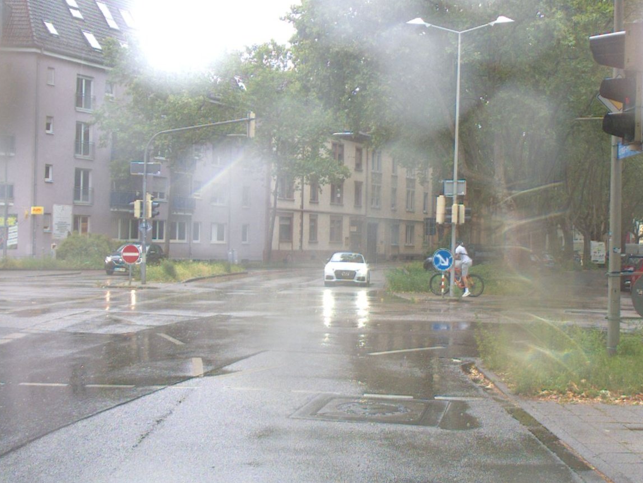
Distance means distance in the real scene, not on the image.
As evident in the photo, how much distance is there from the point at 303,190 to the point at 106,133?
23.2m

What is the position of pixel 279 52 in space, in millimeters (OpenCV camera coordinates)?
(-3025, -12875, 64702)

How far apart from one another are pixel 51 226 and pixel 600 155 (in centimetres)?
5055

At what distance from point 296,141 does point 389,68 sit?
31.1m

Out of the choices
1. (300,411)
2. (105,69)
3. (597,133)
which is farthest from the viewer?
(105,69)

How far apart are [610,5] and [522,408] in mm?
4038

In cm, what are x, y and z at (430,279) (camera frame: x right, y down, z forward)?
(394, 131, 3257)

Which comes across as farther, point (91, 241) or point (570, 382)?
point (91, 241)

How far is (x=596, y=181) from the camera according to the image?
7.29 meters

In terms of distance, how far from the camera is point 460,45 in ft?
97.7

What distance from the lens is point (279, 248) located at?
245ft

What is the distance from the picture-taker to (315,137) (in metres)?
64.7

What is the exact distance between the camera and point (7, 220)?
45134 millimetres

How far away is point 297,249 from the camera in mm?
76688

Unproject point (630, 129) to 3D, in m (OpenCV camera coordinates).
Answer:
(2.50, -0.86, 7.24)

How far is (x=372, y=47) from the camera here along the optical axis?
111ft

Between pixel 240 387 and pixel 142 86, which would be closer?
pixel 240 387

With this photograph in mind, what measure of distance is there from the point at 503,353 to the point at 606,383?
179 centimetres

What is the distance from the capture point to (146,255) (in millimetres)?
32466

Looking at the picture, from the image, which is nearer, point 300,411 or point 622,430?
point 622,430

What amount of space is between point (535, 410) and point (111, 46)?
5093cm

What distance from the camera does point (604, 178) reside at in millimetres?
7293

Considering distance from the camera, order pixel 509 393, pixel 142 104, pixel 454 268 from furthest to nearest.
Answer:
pixel 142 104 → pixel 454 268 → pixel 509 393
